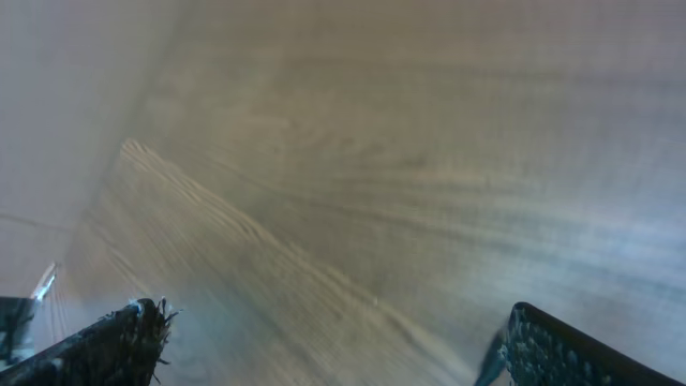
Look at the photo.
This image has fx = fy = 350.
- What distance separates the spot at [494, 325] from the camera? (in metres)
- 0.224 metres.
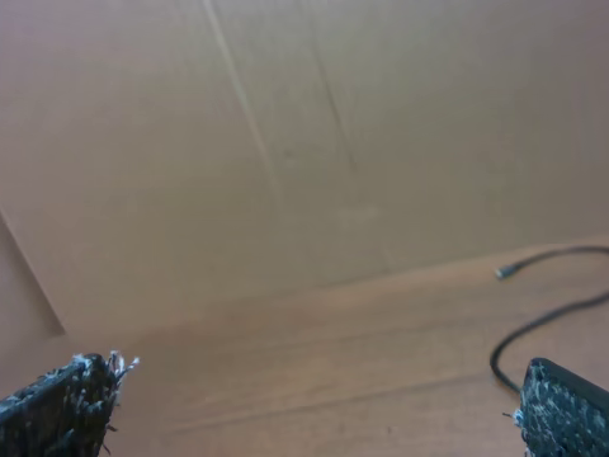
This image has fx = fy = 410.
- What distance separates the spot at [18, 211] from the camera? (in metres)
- 0.919 metres.
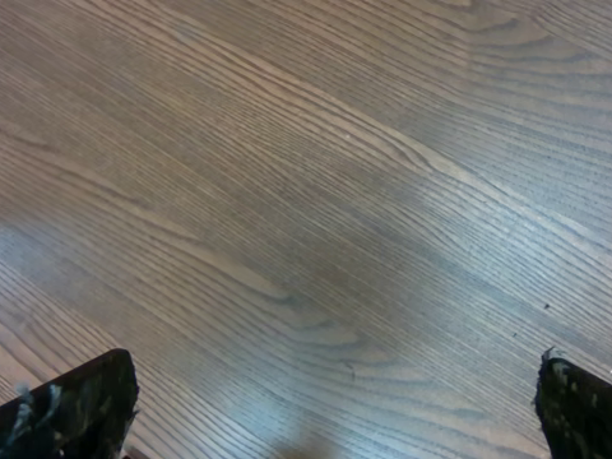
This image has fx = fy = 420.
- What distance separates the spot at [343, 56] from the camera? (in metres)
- 0.344 metres.
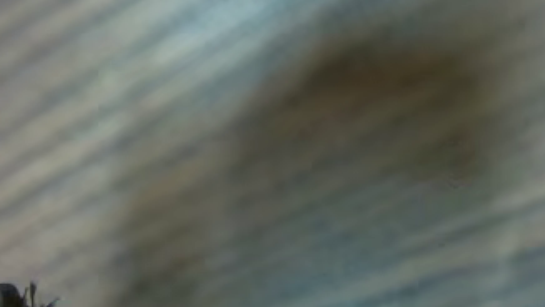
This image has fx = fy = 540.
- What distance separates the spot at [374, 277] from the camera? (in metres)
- 0.142 metres.
